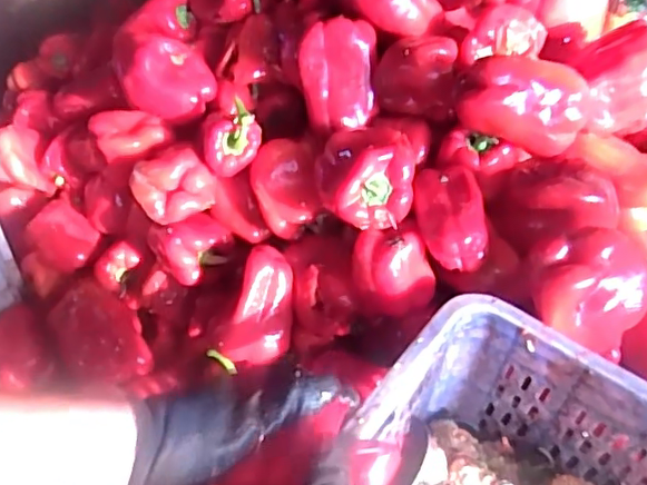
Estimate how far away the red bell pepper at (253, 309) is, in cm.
69.1
